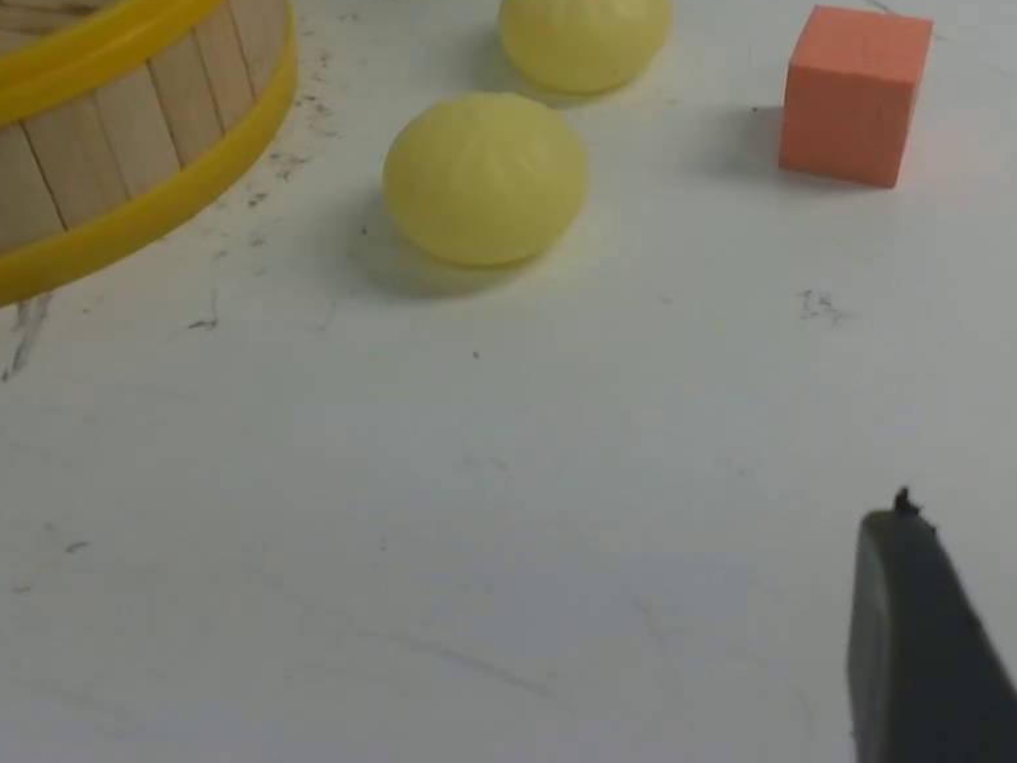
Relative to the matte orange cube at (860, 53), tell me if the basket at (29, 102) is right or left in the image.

left

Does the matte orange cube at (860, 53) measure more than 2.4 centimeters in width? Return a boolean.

true

